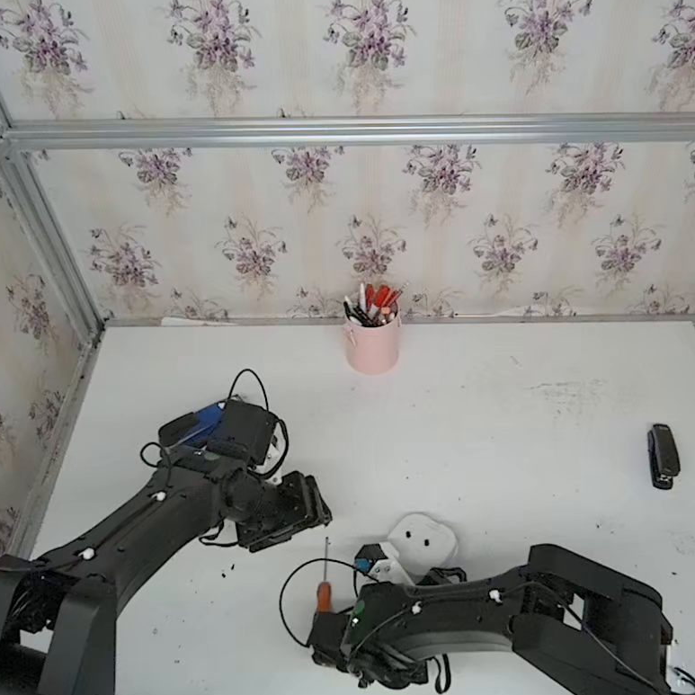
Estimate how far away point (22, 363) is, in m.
1.082
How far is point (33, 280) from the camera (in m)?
1.091
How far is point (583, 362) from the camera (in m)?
1.192
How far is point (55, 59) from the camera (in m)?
0.900
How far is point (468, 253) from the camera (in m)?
1.170
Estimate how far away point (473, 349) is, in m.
1.201
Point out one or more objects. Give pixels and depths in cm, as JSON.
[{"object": "red and black pens", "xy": [374, 307], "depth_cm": 111.1}, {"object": "pink pen cup", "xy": [370, 350], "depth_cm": 114.0}, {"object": "small black remote device", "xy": [663, 458], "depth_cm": 99.6}]
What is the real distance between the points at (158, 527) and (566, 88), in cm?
81.8
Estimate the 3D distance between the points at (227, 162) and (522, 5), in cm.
48.5
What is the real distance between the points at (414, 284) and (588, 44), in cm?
46.8
